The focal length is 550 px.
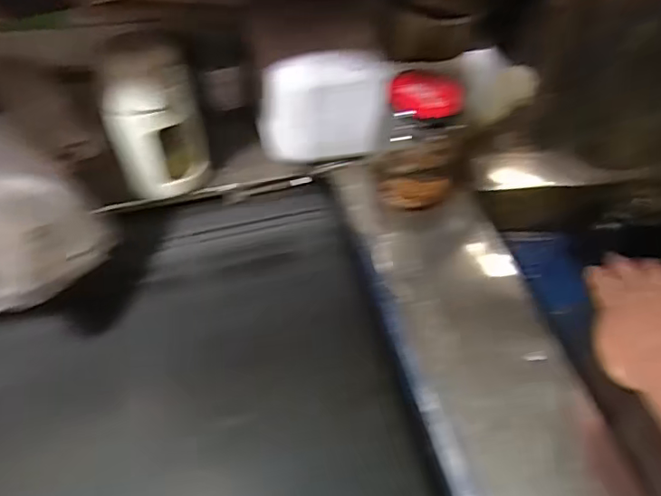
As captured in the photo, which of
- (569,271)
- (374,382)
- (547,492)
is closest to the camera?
(547,492)

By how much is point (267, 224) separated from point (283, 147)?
0.09 m

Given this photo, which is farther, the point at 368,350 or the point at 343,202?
the point at 343,202

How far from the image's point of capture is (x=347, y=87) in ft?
1.67

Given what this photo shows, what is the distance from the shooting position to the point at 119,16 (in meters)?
0.60

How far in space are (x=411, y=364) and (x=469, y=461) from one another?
0.09 m

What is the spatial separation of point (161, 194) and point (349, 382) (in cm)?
26.7

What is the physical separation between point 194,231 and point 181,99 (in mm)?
137

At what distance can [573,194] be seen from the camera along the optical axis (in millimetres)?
589

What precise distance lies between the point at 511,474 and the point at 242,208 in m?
0.37

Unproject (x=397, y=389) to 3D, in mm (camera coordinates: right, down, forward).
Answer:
(57, 121, 472)

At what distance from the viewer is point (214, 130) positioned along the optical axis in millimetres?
674

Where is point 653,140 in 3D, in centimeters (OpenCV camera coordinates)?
(28.5, -9.5, 49.0)

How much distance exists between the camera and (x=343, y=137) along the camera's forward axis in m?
0.54

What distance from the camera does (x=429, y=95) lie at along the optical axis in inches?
19.51

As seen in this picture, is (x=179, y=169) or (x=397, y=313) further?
(x=179, y=169)

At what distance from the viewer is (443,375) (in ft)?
1.52

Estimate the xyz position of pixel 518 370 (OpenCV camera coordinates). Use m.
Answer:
(0.158, 0.103, 0.466)

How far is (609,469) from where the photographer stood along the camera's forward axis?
0.42 metres

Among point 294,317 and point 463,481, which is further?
point 294,317

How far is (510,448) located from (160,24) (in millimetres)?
555

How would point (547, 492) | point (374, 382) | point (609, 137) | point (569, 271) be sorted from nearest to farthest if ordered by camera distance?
point (547, 492) < point (374, 382) < point (609, 137) < point (569, 271)

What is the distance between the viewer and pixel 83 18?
592mm
